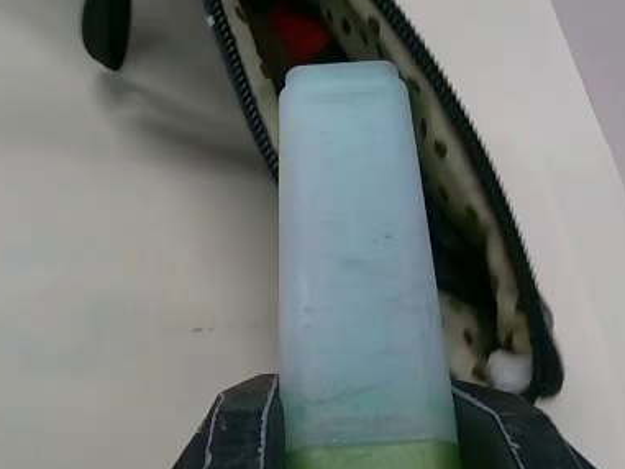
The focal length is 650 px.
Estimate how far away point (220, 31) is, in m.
0.15
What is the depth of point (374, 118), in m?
0.11
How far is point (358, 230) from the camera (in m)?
0.10
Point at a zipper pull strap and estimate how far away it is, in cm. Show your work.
Location: (107, 7)
Edges: (84, 2), (130, 2)
Apparent span = 130 - 84 = 46 px
Physical span: about 1.4 cm
Depth = focal length * physical span / apparent span = 650 * 1.4 / 46 = 19.8 cm
